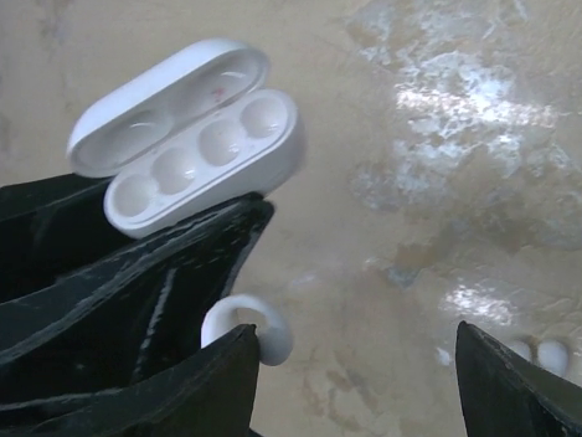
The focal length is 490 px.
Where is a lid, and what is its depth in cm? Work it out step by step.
Location: (202, 78)
Opposite edges: (69, 160), (251, 48)
Size in the image = sqrt((251 - 69)^2 + (160 - 48)^2) = 214 px
Real size ≈ 6.1 cm
Distance from the camera = focal length * real size / size in the image = 490 * 6.1 / 214 = 14.0 cm
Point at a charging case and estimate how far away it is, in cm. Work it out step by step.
Location: (191, 137)
Opposite edges: (106, 193), (275, 90)
Size in the image = sqrt((275 - 106)^2 + (193 - 90)^2) = 198 px
Real size ≈ 6.2 cm
Distance from the camera = focal length * real size / size in the image = 490 * 6.2 / 198 = 15.3 cm
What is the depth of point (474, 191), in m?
0.234
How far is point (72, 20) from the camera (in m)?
0.424
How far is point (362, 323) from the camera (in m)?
0.279
